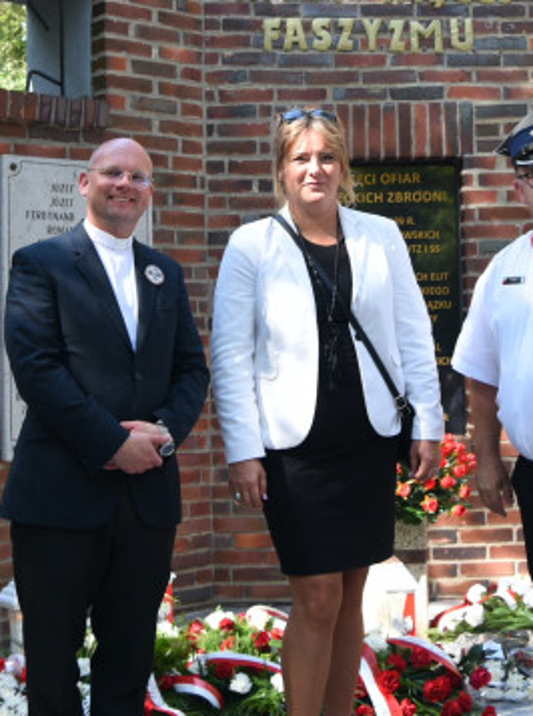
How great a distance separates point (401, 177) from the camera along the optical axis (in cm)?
666

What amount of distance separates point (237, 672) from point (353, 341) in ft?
4.96

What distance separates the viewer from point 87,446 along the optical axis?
131 inches

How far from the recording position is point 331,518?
358 cm

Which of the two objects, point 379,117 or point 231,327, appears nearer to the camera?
point 231,327

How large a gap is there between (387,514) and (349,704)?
573 millimetres

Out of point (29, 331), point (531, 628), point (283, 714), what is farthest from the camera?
point (531, 628)

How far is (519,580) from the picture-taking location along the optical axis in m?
6.51

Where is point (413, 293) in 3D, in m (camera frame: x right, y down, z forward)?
(0.41, -0.18, 3.84)

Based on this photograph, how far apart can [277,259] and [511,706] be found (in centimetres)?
220

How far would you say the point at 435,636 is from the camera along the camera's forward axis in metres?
5.86

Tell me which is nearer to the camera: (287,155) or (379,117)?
(287,155)

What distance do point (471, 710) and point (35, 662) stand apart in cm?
183

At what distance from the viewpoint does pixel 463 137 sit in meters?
6.59

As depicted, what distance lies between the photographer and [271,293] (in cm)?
364

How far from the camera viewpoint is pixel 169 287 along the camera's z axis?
12.1 ft

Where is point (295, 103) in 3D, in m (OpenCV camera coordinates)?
(0.14, -1.21, 6.55)

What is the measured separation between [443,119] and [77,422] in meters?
3.74

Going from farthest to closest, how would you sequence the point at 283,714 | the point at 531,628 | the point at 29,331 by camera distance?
the point at 531,628 > the point at 283,714 > the point at 29,331

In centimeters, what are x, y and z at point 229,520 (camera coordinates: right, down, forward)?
(-17, 77, 649)

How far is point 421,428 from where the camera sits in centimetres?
372

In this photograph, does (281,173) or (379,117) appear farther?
(379,117)

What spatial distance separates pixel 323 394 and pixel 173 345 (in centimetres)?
43
